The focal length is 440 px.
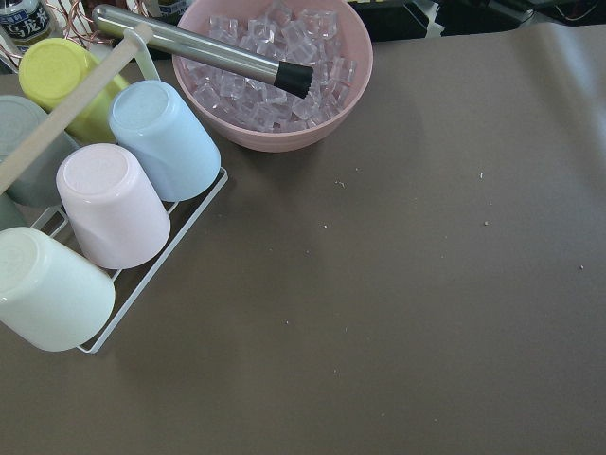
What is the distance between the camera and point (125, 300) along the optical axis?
17.38 inches

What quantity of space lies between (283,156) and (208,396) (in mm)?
267

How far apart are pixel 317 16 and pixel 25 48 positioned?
0.348m

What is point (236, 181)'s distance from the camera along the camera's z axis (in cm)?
49.3

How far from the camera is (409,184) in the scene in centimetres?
50.6

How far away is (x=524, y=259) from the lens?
1.587 ft

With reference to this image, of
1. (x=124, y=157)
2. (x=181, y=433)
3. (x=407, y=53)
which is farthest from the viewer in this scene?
(x=407, y=53)

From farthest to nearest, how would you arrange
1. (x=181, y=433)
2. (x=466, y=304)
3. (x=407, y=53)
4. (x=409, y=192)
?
(x=407, y=53) > (x=409, y=192) > (x=466, y=304) > (x=181, y=433)

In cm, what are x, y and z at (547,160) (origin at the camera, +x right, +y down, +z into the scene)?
(29.3, -8.3, 52.7)

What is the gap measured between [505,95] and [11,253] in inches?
21.75

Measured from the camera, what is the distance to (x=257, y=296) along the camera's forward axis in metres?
0.452

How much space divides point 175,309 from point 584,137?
52.3 centimetres

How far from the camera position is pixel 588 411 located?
0.433m

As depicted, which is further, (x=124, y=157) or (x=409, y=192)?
(x=409, y=192)

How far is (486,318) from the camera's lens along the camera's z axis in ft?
1.506

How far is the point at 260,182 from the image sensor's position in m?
0.495

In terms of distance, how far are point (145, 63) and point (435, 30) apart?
50.0 cm

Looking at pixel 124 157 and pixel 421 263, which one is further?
pixel 421 263

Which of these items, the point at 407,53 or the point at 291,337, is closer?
the point at 291,337

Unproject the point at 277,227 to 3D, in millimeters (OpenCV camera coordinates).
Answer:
(-28, -2, 478)

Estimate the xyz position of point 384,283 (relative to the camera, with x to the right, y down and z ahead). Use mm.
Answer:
(86, 57, 465)

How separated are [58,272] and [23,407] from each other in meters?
0.197

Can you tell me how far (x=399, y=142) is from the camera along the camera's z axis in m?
0.523
